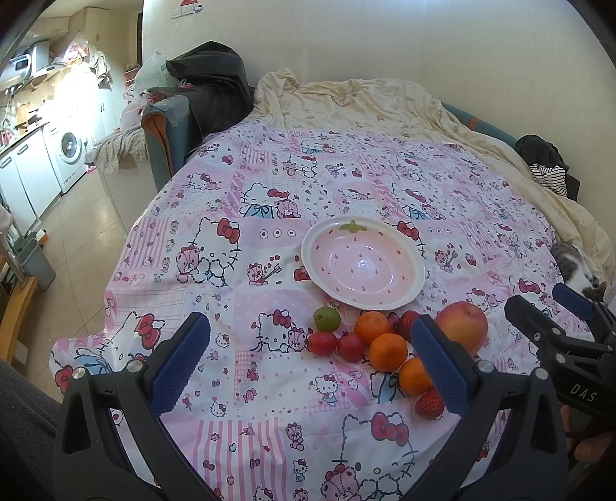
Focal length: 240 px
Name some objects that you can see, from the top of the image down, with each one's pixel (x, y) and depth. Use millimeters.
black plastic bag: [220, 98], 914 mm
cream blanket: [405, 109], 1248 mm
pink strawberry plate: [362, 263], 383 mm
green round fruit: [326, 318], 268 mm
red strawberry: [405, 321], 276 mm
red apple: [463, 323], 228 mm
orange fruit: [370, 325], 261 mm
red cherry tomato: [321, 343], 248 mm
red cherry tomato: [351, 347], 246 mm
orange fruit: [387, 352], 223 mm
orange fruit: [414, 380], 200 mm
red strawberry: [430, 406], 177 mm

